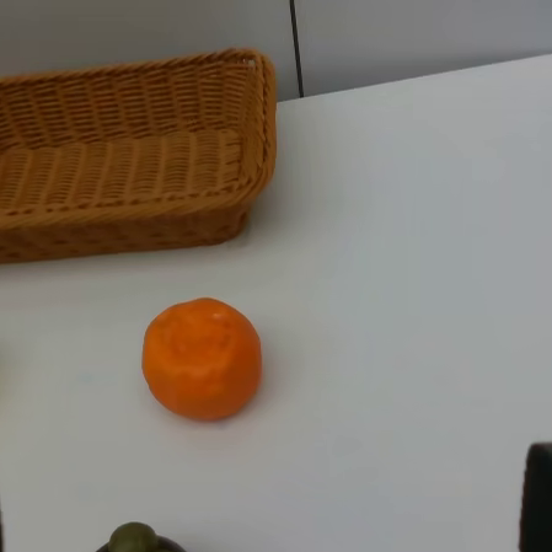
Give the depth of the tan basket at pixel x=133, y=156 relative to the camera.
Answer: Around 64.5 cm.
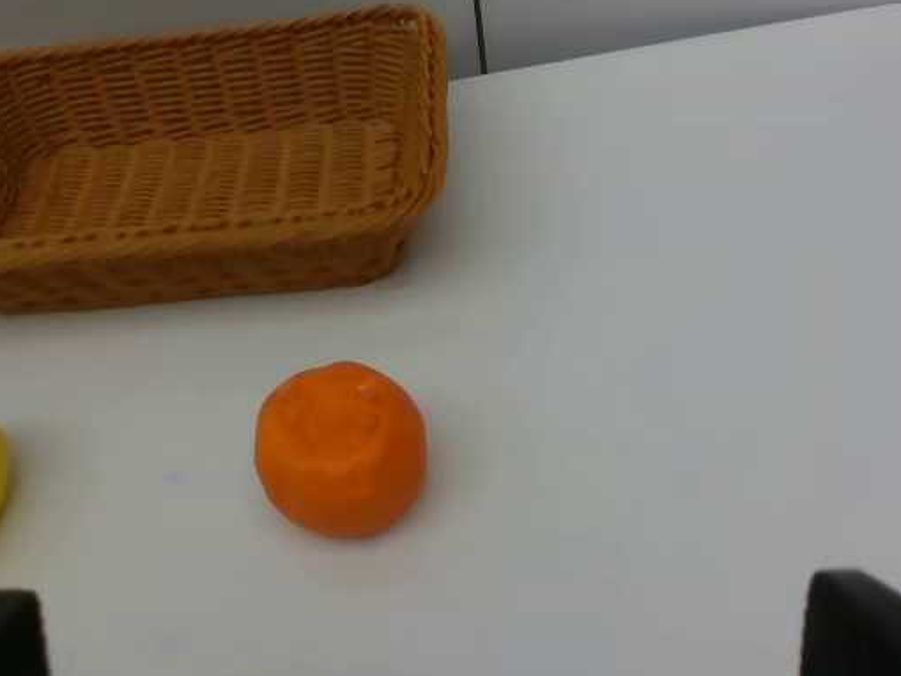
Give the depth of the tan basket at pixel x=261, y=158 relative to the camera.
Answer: Around 64.3 cm.
